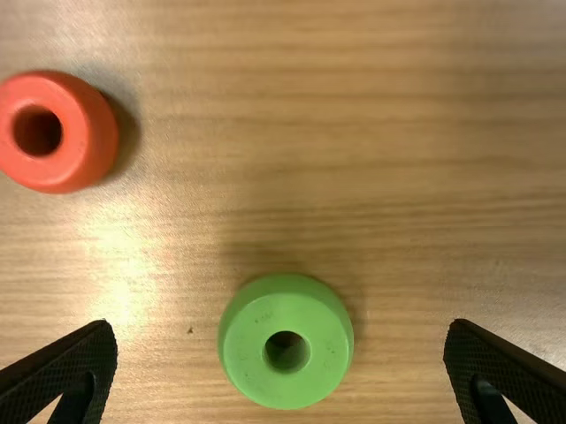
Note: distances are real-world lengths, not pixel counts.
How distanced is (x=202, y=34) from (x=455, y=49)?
95 millimetres

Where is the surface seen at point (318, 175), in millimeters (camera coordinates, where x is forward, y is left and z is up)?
(136, -16, 15)

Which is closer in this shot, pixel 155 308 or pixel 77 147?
pixel 77 147

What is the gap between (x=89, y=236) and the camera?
0.14 meters

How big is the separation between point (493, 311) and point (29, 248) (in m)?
0.20

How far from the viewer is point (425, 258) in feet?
0.46

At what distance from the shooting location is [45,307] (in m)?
0.15

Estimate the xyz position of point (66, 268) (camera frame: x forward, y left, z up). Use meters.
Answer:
(0.144, 0.089, -0.023)

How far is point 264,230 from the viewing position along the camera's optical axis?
0.14m

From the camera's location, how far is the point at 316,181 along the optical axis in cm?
13.6

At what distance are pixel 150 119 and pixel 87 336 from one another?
0.275 ft

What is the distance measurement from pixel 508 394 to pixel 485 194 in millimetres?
89

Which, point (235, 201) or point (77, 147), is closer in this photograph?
point (77, 147)

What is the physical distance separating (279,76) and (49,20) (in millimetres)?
89

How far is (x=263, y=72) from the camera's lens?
0.427 feet

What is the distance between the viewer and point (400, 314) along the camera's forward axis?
145 mm

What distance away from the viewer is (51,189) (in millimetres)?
121

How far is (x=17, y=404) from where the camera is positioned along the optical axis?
6.2cm

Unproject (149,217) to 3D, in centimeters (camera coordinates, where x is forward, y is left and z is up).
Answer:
(14.0, 5.2, -0.2)

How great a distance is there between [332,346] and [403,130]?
0.09 m

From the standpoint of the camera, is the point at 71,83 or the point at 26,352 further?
the point at 26,352
